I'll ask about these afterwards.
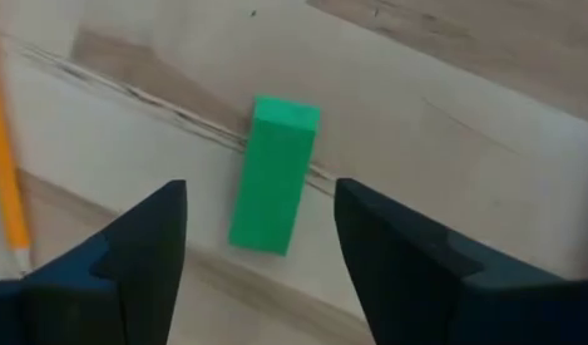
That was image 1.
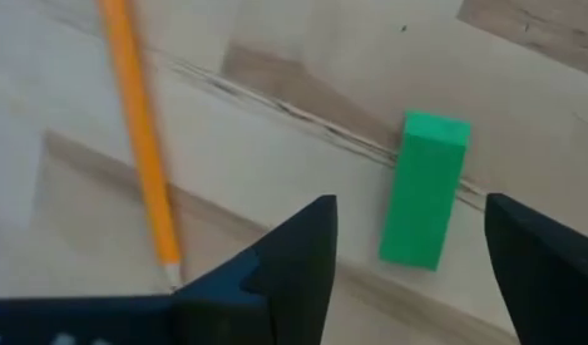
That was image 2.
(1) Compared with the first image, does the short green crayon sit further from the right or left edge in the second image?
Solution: left
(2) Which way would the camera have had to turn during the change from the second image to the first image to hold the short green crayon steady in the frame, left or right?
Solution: left
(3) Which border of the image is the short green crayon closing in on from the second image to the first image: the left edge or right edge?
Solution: left edge
